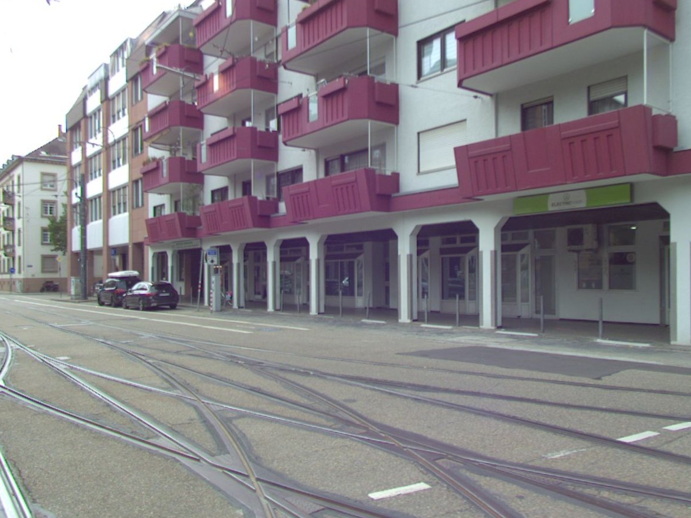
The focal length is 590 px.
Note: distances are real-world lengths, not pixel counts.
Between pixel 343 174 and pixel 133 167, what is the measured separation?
22582mm

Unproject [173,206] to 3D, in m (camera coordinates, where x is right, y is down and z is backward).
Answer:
(-9.83, -2.93, -33.51)

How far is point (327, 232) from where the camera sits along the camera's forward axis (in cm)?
2187

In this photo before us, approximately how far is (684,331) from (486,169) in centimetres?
639

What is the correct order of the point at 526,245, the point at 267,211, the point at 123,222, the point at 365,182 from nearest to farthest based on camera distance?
the point at 365,182
the point at 526,245
the point at 267,211
the point at 123,222

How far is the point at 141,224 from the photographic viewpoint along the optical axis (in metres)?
37.7

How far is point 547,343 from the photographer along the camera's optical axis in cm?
1325

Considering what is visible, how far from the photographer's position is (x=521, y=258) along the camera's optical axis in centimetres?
1959

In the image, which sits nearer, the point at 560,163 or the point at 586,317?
the point at 560,163

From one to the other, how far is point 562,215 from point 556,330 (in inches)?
114

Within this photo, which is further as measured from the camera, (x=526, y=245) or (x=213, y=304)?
(x=213, y=304)

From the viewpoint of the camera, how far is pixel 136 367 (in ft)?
34.6

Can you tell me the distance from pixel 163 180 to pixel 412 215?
16.7 m

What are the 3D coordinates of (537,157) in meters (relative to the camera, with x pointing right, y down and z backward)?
(4.30, -2.21, -13.32)

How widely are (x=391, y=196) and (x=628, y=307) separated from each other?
755cm

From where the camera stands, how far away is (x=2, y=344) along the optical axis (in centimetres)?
1510

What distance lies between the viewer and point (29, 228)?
67.5 meters

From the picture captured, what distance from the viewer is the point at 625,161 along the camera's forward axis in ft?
38.7

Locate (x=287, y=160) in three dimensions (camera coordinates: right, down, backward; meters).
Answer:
(-2.37, -3.92, -23.96)

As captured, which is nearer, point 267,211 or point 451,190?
point 451,190

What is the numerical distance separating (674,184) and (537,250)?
7.13 meters

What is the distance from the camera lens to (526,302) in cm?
1950

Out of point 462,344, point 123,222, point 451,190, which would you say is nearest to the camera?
point 462,344
